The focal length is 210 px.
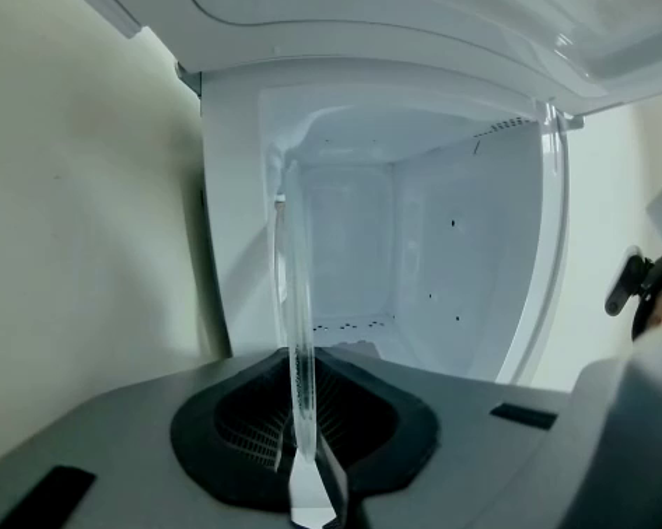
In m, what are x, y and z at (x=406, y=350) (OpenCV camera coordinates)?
(0.124, 0.139, 0.331)

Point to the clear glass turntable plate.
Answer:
(297, 307)

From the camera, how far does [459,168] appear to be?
0.192m

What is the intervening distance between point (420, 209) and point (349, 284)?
177mm

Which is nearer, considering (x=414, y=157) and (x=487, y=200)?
(x=487, y=200)

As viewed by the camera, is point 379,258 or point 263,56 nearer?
point 263,56

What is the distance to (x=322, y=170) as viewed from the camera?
0.325 metres

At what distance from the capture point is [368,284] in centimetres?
39.1

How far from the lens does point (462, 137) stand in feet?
0.529

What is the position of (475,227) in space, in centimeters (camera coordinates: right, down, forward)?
(14.4, -3.4, 19.2)

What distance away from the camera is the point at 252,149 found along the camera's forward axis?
0.079 meters

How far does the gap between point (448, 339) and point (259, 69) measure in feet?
0.999

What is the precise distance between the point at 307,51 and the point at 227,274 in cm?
10.3

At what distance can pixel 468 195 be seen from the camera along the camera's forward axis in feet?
0.629

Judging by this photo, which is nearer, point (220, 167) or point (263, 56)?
point (263, 56)

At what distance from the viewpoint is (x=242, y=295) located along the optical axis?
0.100 m

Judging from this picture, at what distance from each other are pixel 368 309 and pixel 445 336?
0.170m

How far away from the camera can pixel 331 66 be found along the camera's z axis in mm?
66
